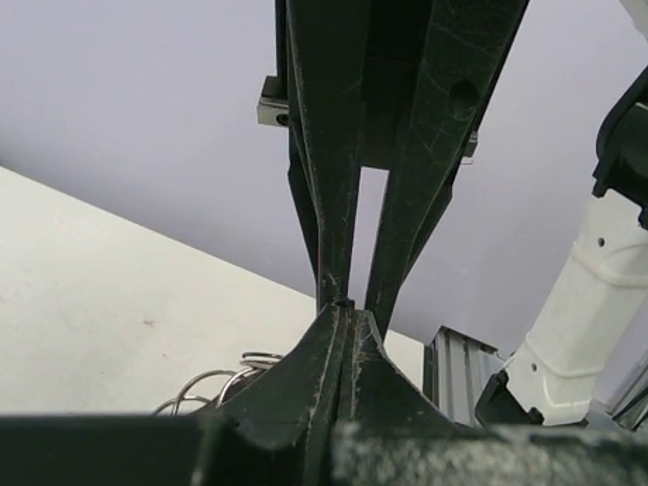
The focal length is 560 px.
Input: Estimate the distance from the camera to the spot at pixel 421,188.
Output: ~146 millimetres.
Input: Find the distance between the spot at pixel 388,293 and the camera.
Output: ~153 millimetres.
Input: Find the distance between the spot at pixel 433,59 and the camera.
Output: ~135 millimetres.
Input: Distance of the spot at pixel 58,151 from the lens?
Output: ~808 millimetres.
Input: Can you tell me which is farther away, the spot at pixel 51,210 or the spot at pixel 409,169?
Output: The spot at pixel 51,210.
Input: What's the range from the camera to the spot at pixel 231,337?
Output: ~630 millimetres.
